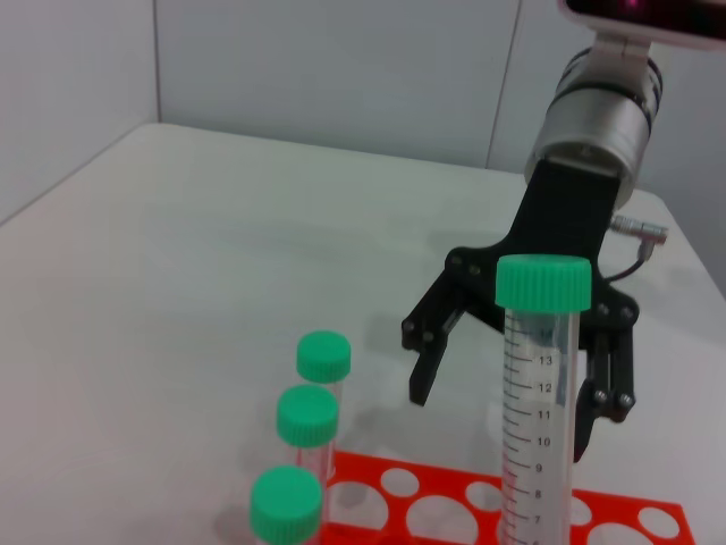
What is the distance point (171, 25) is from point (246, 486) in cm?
55.0

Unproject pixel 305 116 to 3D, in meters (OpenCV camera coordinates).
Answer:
(-0.055, -0.177, 0.769)

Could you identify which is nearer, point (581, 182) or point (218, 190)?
point (581, 182)

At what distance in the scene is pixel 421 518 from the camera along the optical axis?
28.0 cm

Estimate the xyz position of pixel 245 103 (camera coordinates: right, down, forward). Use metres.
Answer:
(-0.122, -0.191, 0.769)

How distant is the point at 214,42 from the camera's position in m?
0.737

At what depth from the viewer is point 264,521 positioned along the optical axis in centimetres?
19.1

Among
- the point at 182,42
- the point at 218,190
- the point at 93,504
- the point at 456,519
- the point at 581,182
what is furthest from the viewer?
the point at 182,42

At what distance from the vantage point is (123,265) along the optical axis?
20.19 inches

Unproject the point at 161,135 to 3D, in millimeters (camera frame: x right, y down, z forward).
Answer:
(-208, -150, 744)

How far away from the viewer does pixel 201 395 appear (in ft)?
1.321

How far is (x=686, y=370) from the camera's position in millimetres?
481

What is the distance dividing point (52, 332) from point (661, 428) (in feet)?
1.249

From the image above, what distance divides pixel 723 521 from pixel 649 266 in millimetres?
291

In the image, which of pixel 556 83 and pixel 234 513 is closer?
pixel 234 513

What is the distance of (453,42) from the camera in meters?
0.713

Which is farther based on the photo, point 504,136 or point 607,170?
point 504,136

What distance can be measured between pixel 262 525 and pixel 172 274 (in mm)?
344

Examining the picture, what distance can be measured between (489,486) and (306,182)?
44.2 cm

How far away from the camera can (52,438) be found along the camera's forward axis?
0.362 m

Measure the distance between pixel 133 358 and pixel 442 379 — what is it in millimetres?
193

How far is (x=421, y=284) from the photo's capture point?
1.777 ft

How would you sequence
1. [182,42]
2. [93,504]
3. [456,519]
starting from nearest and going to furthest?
[456,519], [93,504], [182,42]
